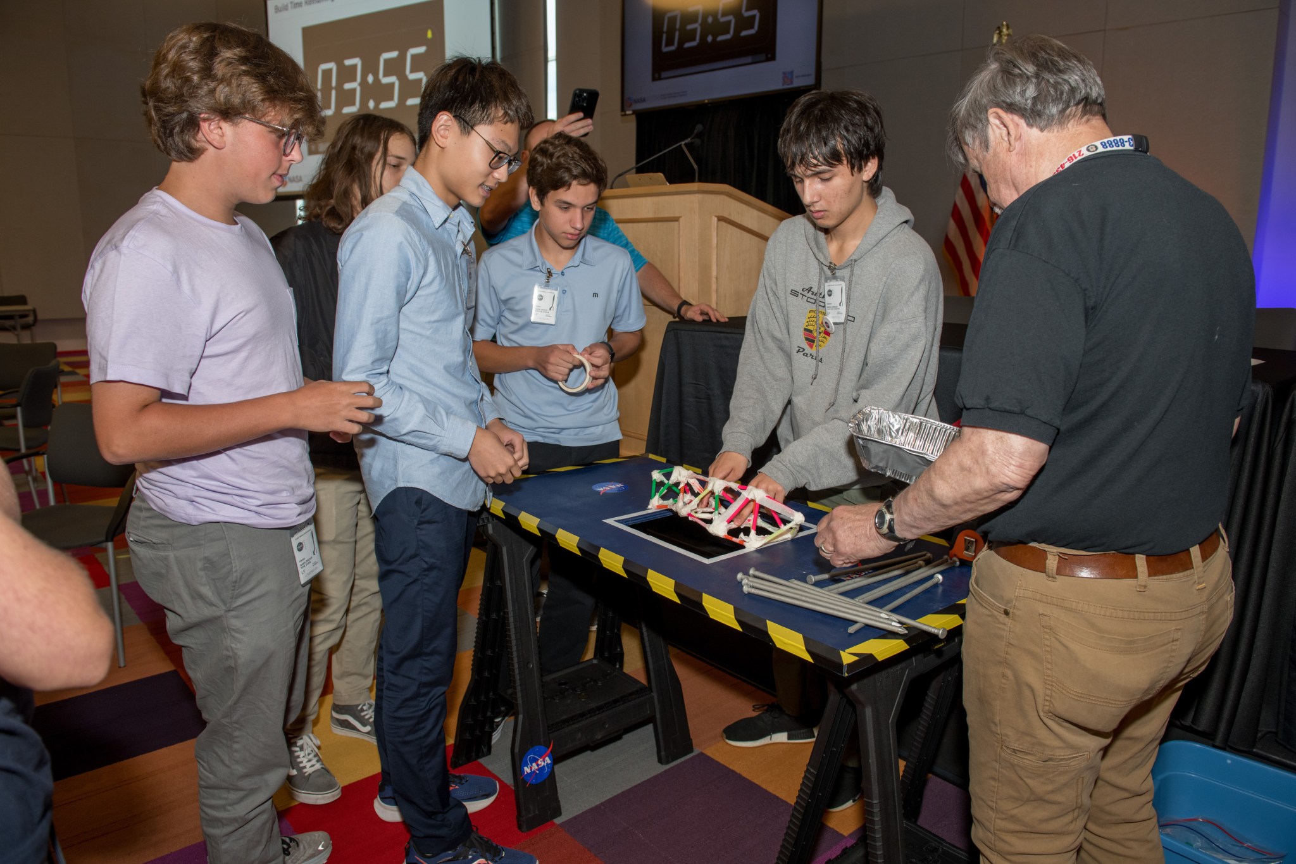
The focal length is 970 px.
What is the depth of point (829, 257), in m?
2.183
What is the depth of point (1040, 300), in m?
1.378
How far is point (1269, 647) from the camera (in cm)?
204.7
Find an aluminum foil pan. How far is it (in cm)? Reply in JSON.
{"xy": [898, 442], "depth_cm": 164.5}
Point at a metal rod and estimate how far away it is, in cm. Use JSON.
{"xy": [826, 610], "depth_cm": 160.8}
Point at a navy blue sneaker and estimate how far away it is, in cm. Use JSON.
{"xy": [457, 789], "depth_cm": 233.0}
